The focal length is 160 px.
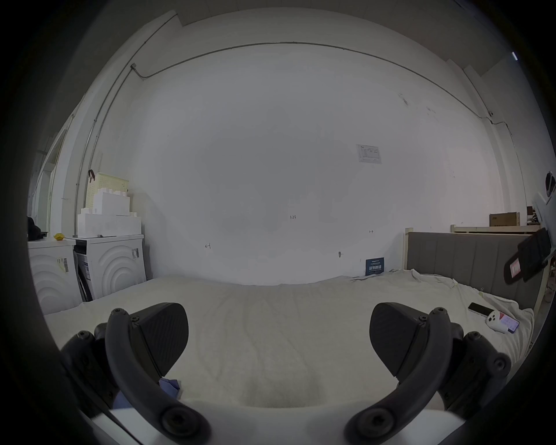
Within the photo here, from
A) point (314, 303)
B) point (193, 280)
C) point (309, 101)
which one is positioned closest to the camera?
point (314, 303)

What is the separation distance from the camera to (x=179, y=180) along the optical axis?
118.6 cm

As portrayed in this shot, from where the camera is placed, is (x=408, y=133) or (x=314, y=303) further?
(x=408, y=133)

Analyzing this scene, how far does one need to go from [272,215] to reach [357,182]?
71.2cm

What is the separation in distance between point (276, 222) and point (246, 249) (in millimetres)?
292

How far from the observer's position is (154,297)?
68.7 centimetres

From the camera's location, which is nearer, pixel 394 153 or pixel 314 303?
pixel 314 303

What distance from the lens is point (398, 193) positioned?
1.155m

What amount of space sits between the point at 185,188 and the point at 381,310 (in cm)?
141.4

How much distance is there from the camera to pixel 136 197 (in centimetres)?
119.1

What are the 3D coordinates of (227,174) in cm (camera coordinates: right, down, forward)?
(-38.9, -36.8, 117.9)

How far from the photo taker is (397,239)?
1145 mm

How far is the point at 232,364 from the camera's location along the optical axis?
13.43 inches

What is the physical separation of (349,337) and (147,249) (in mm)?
1622

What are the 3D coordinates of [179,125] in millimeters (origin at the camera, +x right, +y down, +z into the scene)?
(-932, -923, 1193)

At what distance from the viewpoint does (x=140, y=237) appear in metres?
1.044

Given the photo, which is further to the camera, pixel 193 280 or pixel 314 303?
pixel 193 280

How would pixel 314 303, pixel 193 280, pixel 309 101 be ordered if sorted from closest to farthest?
pixel 314 303
pixel 193 280
pixel 309 101

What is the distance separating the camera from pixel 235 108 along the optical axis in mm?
1186

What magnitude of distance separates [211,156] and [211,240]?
2.215ft

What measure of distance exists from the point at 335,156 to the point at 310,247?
0.731 meters

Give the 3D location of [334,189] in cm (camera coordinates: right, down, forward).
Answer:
(41.4, -25.2, 116.5)

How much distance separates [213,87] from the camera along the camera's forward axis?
1194 mm
